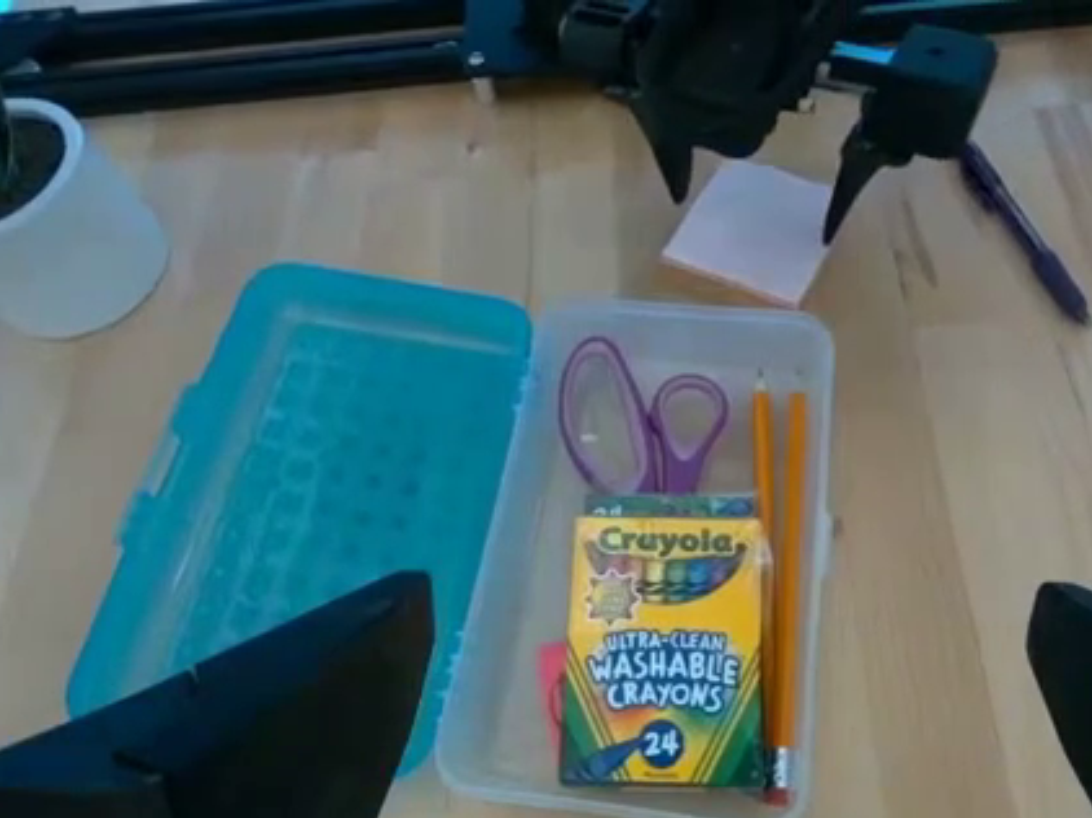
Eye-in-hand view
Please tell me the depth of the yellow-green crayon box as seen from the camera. It's roughly 0.292 m from the lens.
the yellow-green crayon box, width Somewhere near 0.069 m.
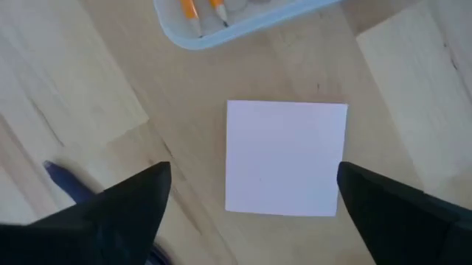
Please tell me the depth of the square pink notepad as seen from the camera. It's roughly 0.157 m from the lens.
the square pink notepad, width Somewhere near 0.077 m.
